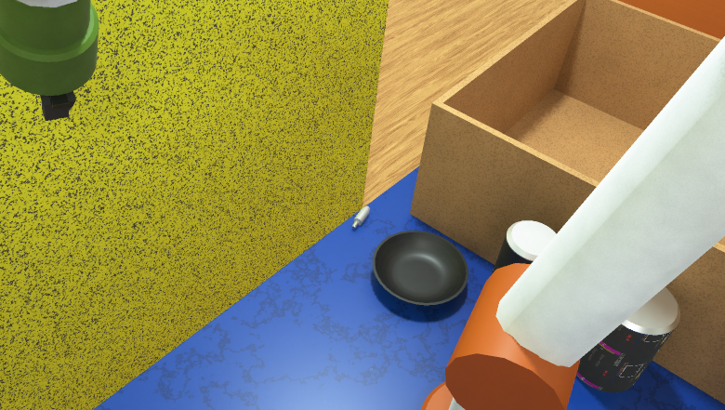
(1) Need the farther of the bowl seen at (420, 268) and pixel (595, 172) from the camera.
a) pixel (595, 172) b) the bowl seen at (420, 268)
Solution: a)
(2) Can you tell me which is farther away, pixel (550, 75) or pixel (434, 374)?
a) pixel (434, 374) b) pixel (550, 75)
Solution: b)
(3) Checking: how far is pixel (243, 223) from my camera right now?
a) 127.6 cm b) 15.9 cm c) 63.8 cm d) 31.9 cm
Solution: a)
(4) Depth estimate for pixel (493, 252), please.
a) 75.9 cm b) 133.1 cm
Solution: a)
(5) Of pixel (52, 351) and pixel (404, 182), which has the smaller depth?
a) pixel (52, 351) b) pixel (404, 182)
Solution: b)
